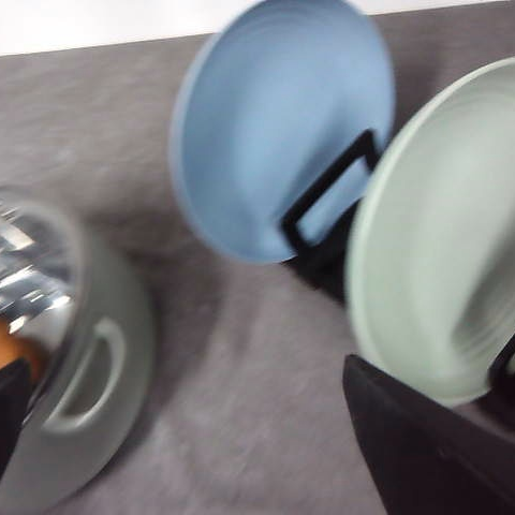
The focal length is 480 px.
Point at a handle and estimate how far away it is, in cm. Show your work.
Position in the image: (107, 333)
Opposite edges: (66, 431), (119, 329)
Size in the image = √((119 - 66)² + (431 - 329)²) = 115 px
Real size ≈ 7.2 cm
Distance = focal length × real size / size in the image = 480 × 7.2 / 115 = 30.1 cm
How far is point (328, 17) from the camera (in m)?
0.357
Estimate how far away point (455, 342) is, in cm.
31.8
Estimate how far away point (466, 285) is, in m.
0.315
